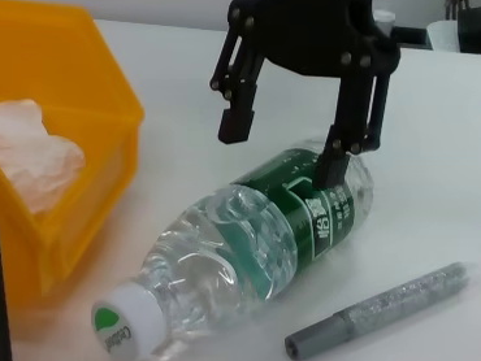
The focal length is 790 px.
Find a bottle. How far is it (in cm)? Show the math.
Pixel: (238, 246)
Opposite edges: (200, 200), (262, 303)
Apparent size = sqrt((262 - 200)**2 + (303 - 200)**2) = 120 px
Physical size ~ 5.8 cm
Depth = focal length * physical size / apparent size = 790 * 5.8 / 120 = 38.2 cm
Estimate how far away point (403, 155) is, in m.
0.564
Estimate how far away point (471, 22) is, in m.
2.179
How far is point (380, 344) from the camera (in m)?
0.388
